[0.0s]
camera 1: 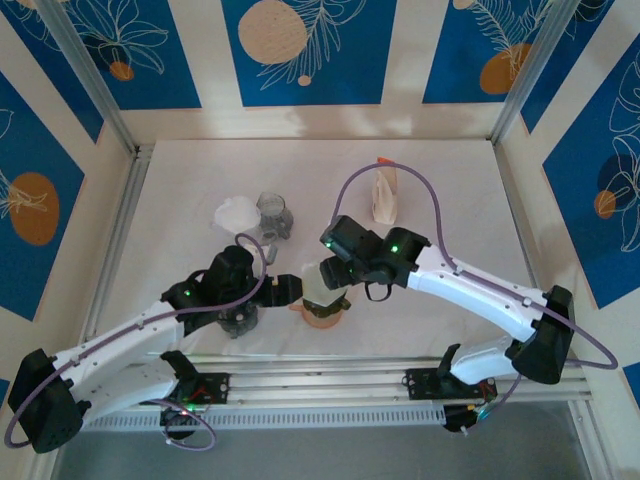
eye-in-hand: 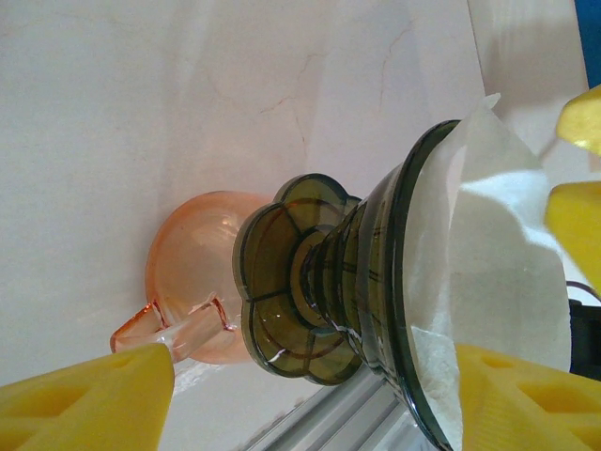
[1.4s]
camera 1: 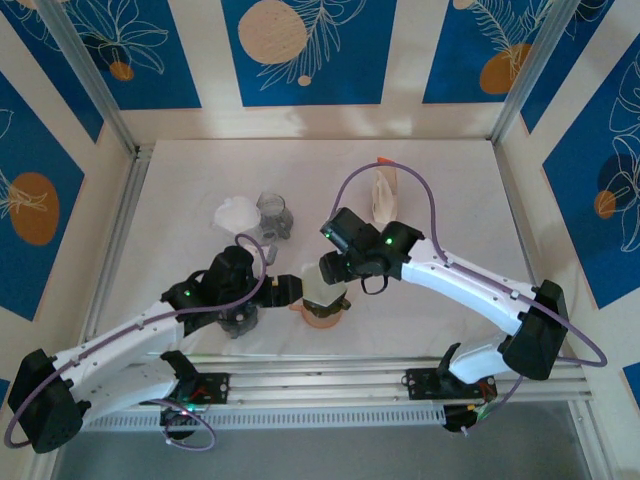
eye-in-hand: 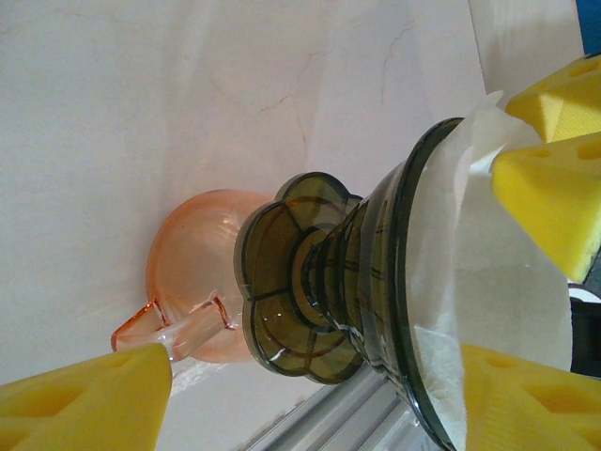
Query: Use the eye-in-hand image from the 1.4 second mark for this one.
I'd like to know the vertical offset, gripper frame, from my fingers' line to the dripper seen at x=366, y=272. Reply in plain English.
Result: Target offset 1.4 centimeters up.
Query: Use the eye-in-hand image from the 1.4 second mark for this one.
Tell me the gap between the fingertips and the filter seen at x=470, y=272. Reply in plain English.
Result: I estimate 5.5 centimeters.
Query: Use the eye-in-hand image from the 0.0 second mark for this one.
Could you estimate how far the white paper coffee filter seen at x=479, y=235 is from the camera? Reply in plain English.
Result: Approximately 9.6 centimeters.
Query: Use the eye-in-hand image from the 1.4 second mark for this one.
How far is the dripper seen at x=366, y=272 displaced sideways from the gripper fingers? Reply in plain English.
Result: 1.7 centimeters right.
